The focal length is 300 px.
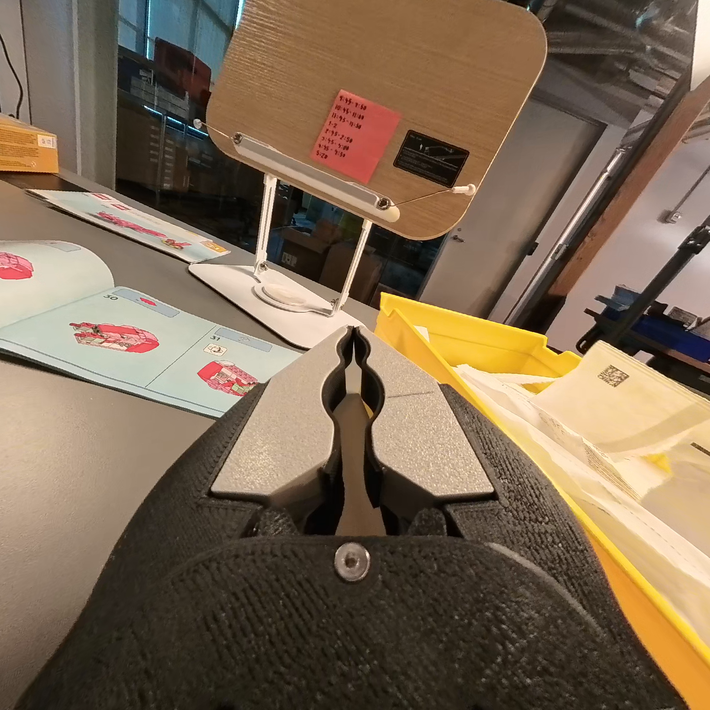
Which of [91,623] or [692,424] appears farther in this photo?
[692,424]

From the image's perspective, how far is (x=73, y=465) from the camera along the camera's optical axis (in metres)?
0.15

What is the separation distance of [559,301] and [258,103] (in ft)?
9.09

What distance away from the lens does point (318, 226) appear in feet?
9.93

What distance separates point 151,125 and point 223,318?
384.4cm

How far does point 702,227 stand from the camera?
1.507ft

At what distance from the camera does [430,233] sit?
12.66 inches

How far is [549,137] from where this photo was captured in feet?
10.39

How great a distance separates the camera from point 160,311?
0.28m

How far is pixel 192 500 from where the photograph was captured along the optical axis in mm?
64

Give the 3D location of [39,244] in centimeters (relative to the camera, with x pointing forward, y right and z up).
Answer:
(25.1, -26.6, 9.3)

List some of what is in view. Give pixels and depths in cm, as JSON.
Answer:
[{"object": "table", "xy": [77, 442], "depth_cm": 15.7}]

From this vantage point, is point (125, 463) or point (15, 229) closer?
point (125, 463)

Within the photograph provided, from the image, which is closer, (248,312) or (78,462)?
(78,462)

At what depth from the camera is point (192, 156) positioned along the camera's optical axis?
3.52 m

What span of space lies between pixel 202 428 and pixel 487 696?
196mm

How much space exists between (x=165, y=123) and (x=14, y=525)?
13.527 feet

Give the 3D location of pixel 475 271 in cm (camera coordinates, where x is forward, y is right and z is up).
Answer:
(382.0, 154.8, 106.9)
